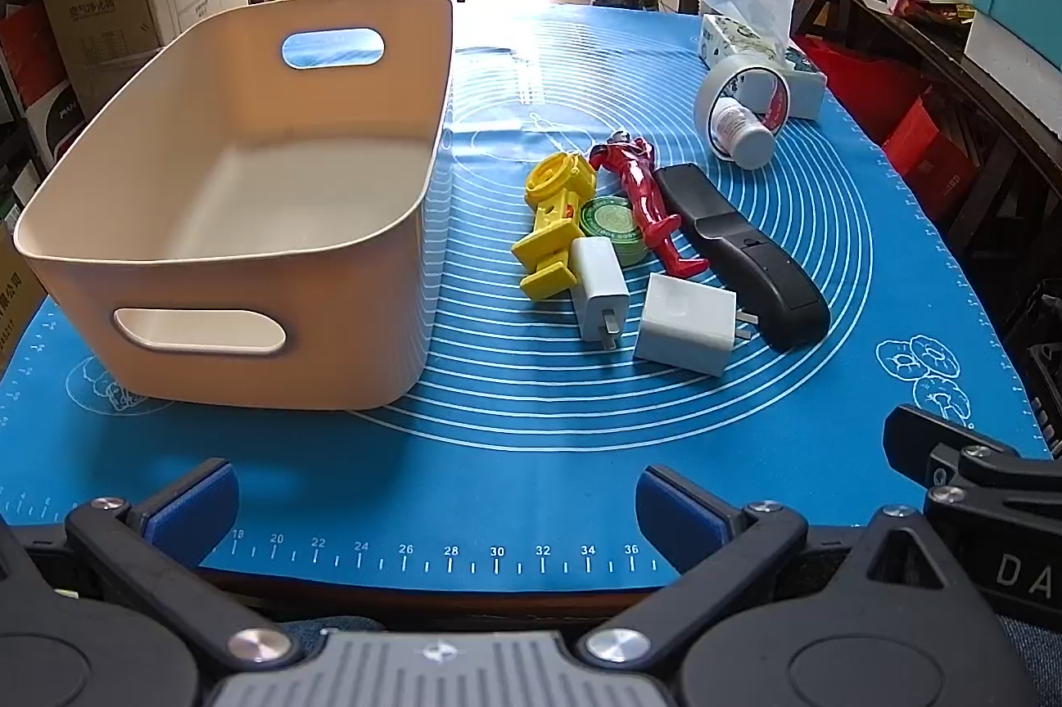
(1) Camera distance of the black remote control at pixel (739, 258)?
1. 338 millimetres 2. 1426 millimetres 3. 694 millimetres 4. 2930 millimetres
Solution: 1.
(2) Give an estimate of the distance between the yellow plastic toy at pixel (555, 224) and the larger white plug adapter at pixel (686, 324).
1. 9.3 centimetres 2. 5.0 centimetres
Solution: 1.
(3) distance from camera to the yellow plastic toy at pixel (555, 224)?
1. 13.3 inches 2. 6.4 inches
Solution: 1.
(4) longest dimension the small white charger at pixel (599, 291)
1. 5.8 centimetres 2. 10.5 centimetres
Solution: 1.
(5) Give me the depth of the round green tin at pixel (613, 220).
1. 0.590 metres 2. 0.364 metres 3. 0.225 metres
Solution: 2.
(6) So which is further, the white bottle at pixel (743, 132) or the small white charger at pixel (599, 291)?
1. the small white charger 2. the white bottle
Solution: 2.
